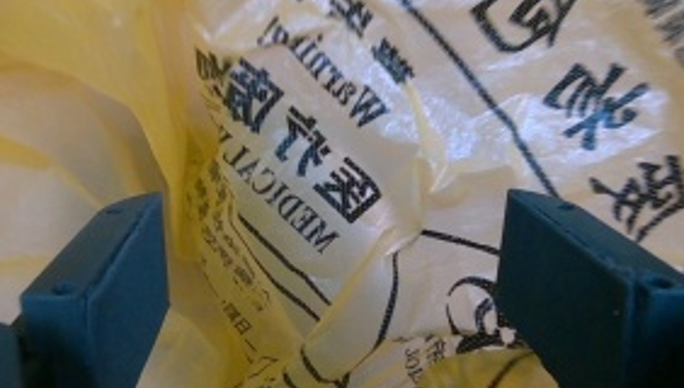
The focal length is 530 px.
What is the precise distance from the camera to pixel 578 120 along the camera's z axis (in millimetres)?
103

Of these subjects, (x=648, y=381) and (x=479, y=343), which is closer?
(x=648, y=381)

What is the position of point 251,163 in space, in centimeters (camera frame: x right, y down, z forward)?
(-2.0, -0.7, 11.2)

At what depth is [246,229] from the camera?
0.386 feet

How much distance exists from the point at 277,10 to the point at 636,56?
6.4 centimetres

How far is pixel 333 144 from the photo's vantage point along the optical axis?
0.107 meters

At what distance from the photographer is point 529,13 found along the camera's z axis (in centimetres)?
9.7

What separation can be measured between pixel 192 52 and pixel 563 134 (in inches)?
2.93

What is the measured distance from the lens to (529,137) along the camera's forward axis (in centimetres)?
10.5

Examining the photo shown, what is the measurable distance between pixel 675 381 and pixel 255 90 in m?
0.081

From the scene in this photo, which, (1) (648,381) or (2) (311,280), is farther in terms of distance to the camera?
(2) (311,280)

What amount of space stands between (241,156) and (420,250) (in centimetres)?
4.2

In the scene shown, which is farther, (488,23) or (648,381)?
(488,23)

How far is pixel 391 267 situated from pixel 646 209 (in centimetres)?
4.8

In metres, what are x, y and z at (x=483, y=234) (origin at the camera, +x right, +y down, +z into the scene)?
(0.026, 0.007, 0.101)

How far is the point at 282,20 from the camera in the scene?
0.100 meters

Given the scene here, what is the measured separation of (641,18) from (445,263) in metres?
0.055

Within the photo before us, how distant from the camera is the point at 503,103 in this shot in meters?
0.103

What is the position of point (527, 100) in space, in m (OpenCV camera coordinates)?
(0.035, -0.018, 0.103)

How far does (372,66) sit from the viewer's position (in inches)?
4.00

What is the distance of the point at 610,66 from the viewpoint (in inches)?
3.88
